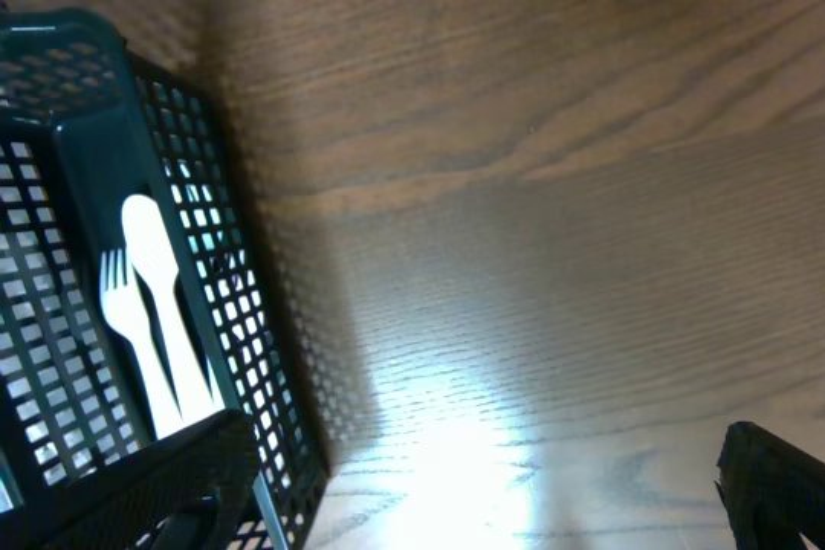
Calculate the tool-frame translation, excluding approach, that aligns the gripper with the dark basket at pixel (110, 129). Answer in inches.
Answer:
8.7 in to the left, then 1.1 in up
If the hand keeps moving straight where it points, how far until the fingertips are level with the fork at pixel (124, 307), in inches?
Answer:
roughly 7.4 in
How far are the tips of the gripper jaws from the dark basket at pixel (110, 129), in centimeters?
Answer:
roughly 31.6 cm
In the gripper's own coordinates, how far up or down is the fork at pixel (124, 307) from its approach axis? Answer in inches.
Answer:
2.8 in down
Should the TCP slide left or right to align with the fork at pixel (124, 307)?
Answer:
left
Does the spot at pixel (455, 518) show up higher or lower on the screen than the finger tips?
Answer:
lower
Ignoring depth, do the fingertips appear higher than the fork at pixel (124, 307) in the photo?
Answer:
no
